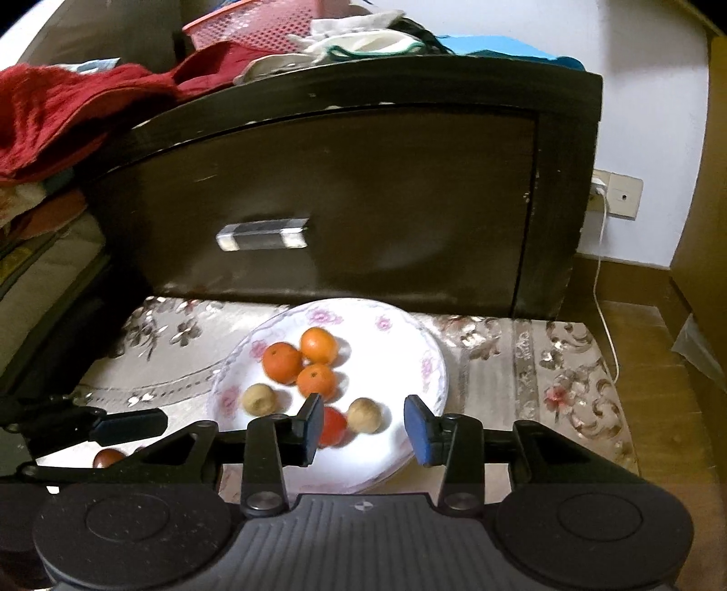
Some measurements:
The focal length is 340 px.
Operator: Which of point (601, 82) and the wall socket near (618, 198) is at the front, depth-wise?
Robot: Point (601, 82).
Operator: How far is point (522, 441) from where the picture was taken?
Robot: 77 millimeters.
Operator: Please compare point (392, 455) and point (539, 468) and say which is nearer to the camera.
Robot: Point (539, 468).
